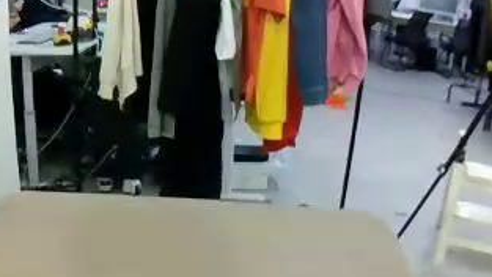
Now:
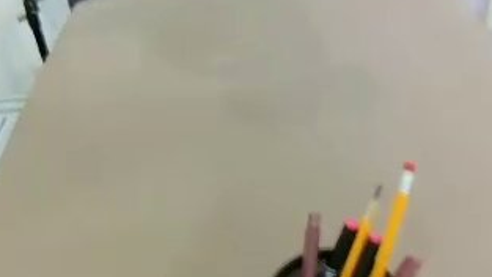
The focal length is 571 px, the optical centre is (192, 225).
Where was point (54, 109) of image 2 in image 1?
out of view
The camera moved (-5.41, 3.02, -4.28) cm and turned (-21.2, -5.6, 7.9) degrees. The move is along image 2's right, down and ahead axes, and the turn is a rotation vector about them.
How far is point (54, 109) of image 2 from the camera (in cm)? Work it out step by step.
In image 1: out of view, so can't triangulate
Estimated depth ≈ 67.5 cm
